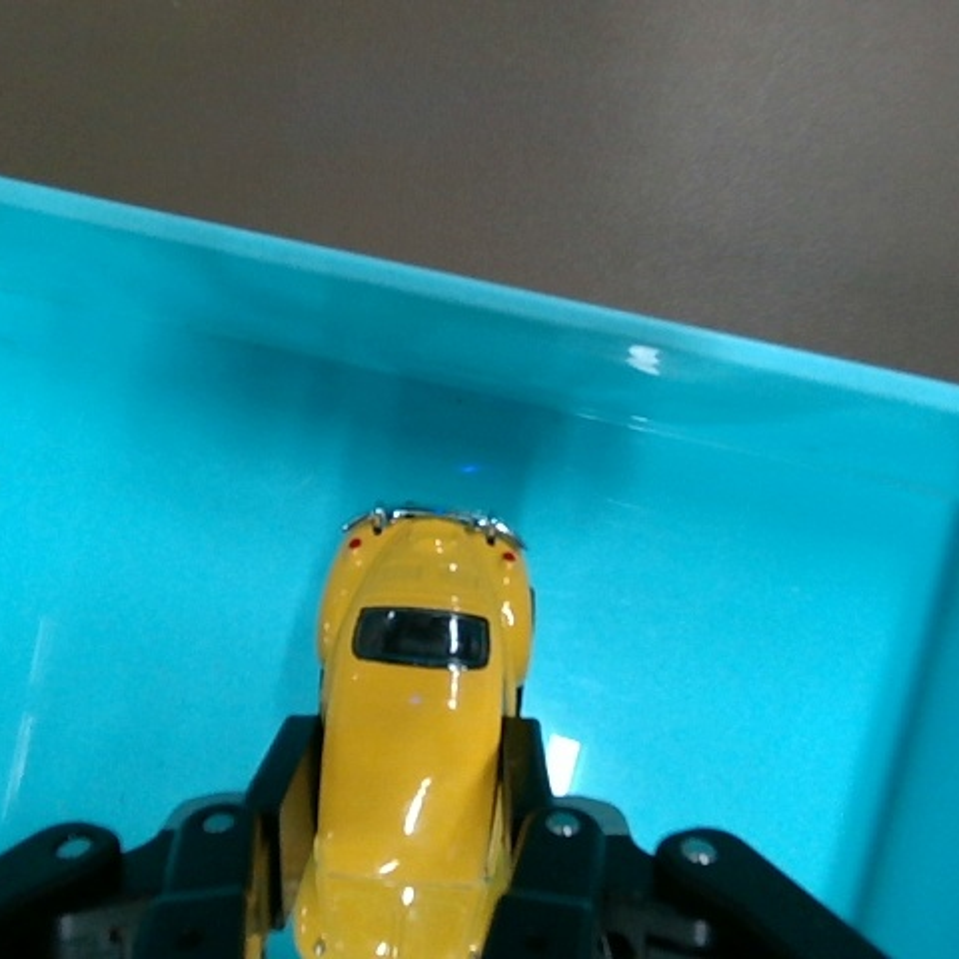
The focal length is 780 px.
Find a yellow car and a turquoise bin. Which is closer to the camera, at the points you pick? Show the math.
Yellow car: at (428, 598), depth ≈ 15.3 cm
Turquoise bin: at (112, 420), depth ≈ 22.3 cm
Compare the depths: 15.3 < 22.3
Closer to the camera: yellow car
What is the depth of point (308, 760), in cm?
14.6
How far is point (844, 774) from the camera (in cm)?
22.4
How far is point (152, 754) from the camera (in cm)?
22.8
